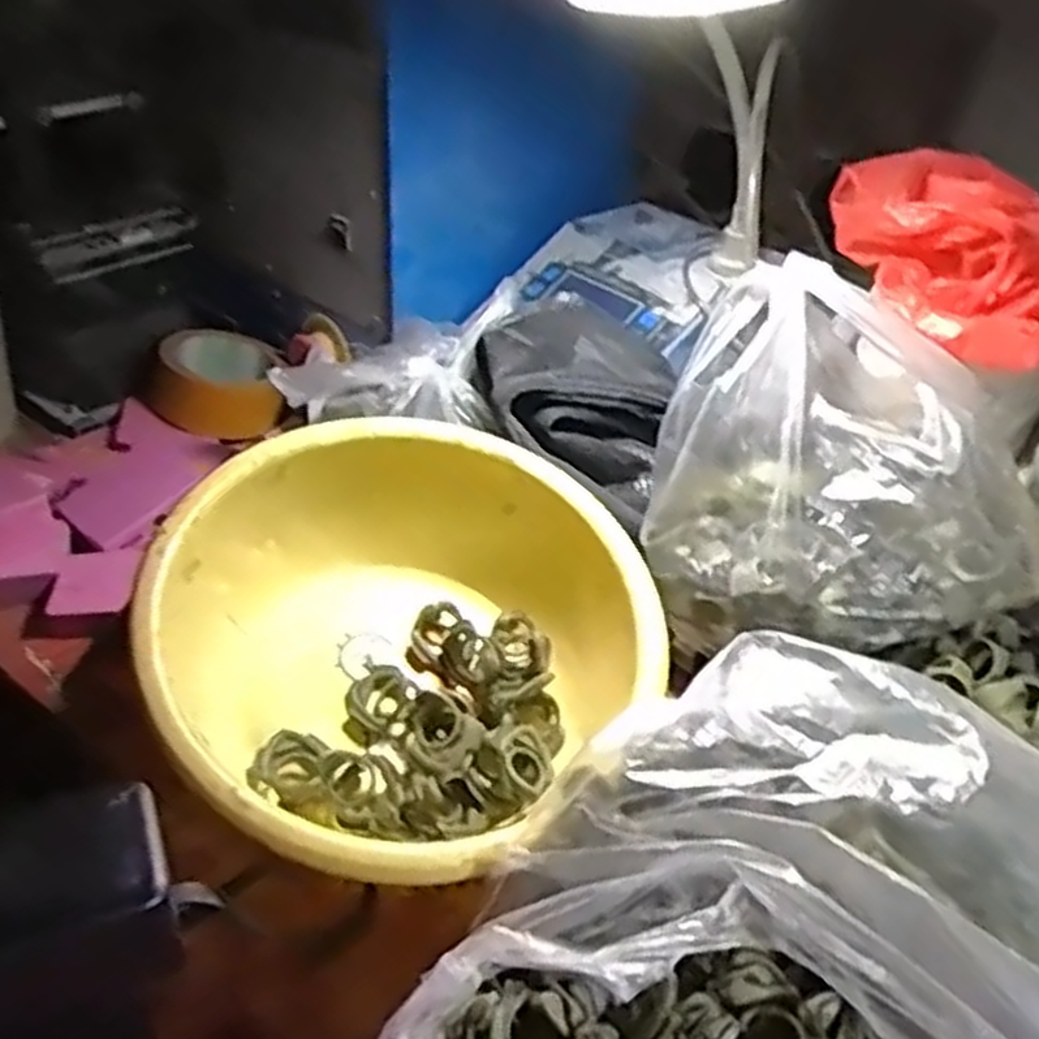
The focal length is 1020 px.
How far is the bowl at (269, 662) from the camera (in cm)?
46.8
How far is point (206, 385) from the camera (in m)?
0.771
